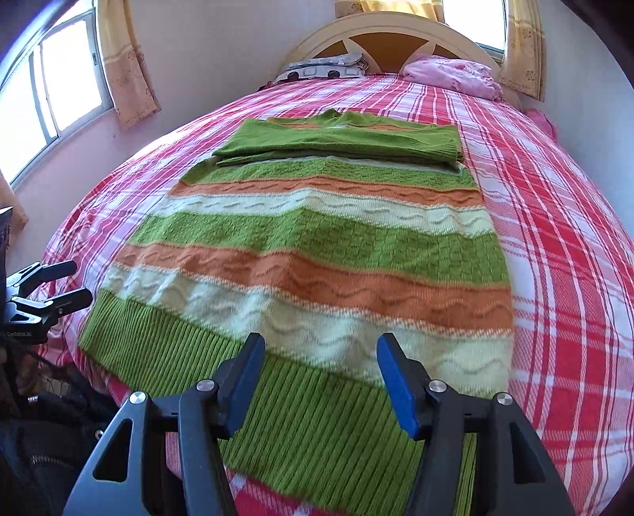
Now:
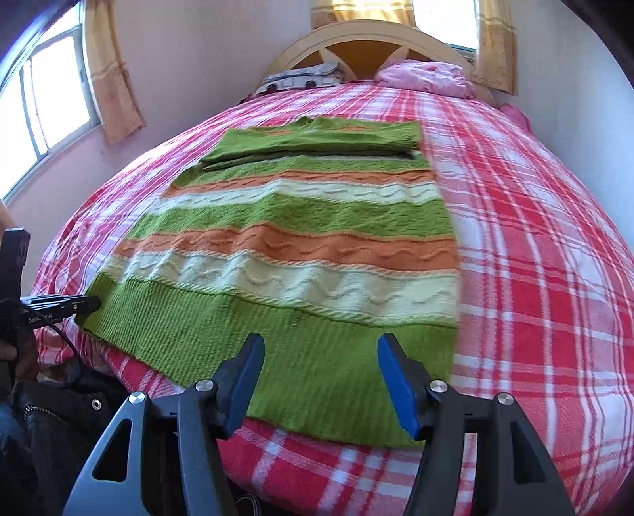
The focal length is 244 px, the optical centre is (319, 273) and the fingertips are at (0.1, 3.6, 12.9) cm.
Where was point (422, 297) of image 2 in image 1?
[475, 366]
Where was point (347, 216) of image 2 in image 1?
[392, 248]
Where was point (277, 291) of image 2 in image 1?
[307, 344]
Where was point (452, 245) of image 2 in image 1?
[508, 297]
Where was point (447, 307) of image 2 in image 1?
[498, 379]
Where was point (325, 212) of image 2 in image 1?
[365, 239]
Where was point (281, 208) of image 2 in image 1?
[312, 231]
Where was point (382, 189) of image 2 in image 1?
[429, 212]
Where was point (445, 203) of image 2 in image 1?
[498, 236]
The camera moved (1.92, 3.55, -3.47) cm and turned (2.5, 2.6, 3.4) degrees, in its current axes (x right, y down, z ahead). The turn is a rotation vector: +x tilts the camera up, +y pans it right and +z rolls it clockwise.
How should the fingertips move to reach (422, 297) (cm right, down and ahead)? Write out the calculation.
In image 1: (475, 366)
Lens distortion: too large to triangulate
Depth ≈ 14.4 cm
Right of the camera ≈ 6.5 cm
Down from the camera ≈ 1.6 cm
Offset = (right, down, depth) - fingertips = (6.5, 1.6, 14.4) - (0.1, 3.6, 12.9) = (6.4, -2.0, 1.5) cm
Would the fingertips close on that exact spot? no
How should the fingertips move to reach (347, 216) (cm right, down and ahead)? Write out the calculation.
In image 1: (392, 248)
Lens distortion: small
Corrected for the turn = (392, 248) rotated by (-2.5, -2.6, -3.4) degrees = (379, 255)
Parallax in y = 255 - 216 = 39 px
Pixels from centre = 255 - 273 = -18 px
Depth = (focal length · move down - pixels from centre · move ahead) / parallax = (244 · 3.55 - (-18) · (-3.47)) / 39 = (866.2 - 62.46) / 39 = 803.74 / 39 = 20.6 cm
Right of the camera = (x - centre x) · depth / focal length = (347 - 319) · 20.6 / 244 = 2.4 cm
Down from the camera = (y - centre y) · depth / focal length = (216 - 273) · 20.6 / 244 = -4.8 cm
Offset = (right, down, depth) - fingertips = (2.4, -4.8, 20.6) - (0.1, 3.6, 12.9) = (2.3, -8.4, 7.7) cm
Would the fingertips close on that exact spot? no
